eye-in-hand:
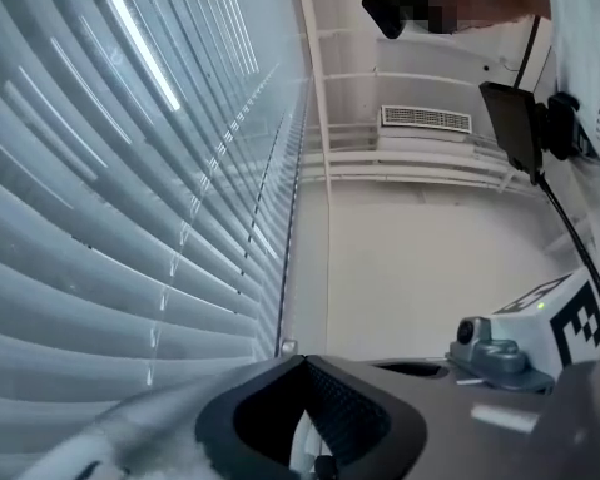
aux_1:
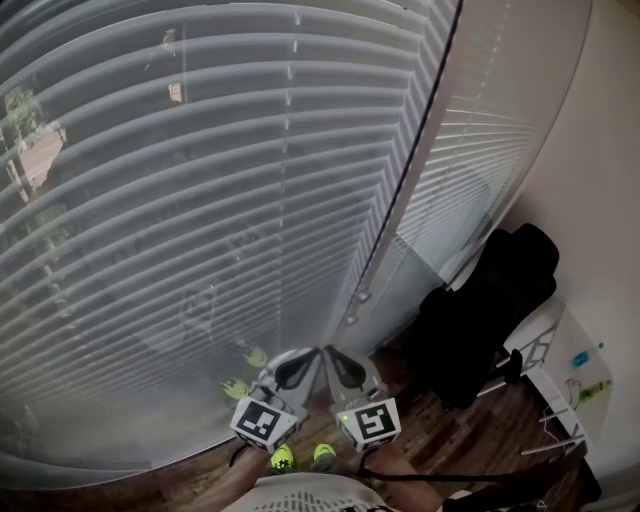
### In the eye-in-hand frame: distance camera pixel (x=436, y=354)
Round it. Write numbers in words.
One hundred eighteen centimetres.

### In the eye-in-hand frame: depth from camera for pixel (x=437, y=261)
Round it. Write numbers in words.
One hundred fifty-nine centimetres.

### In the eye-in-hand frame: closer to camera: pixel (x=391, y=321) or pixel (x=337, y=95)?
Pixel (x=391, y=321).

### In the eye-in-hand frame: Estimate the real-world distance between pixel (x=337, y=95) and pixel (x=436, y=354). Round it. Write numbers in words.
Two hundred fifty-two centimetres.

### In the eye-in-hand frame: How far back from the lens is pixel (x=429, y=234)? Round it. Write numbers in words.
One hundred seventy-five centimetres.

